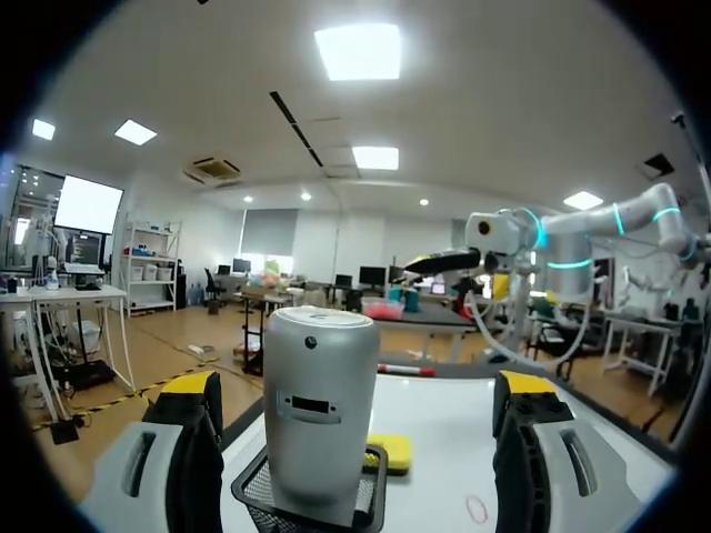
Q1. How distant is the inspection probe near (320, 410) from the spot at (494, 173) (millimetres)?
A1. 3705 millimetres

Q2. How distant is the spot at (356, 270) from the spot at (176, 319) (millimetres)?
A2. 3498 millimetres

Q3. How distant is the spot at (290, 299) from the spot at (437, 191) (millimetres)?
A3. 3084 millimetres

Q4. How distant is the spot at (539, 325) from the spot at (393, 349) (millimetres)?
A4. 1922 millimetres

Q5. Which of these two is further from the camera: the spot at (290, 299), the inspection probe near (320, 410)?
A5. The spot at (290, 299)

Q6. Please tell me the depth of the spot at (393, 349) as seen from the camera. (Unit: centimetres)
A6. 307.5 centimetres

